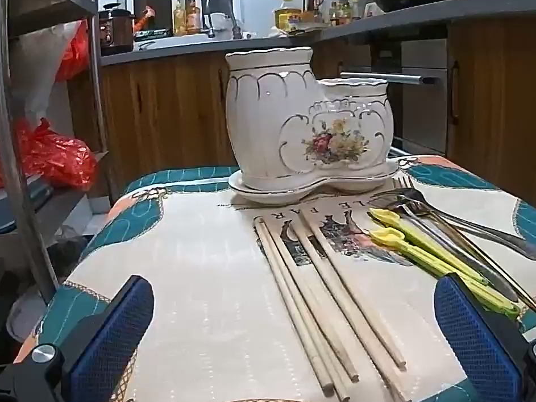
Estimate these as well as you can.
Looking at the gripper camera image, is the flowered china vase located at (296, 129) wider than 10 cm?
a. Yes b. No
a

Up or down: where is the flowered china vase located at (296, 129) in the image relative to the wooden chopstick located at (375, 322)?
a. down b. up
b

i need to know: does the flowered china vase located at (296, 129) go farther from the camera or closer to the camera when it's moved to the wooden chopstick located at (375, 322)?
a. closer b. farther
a

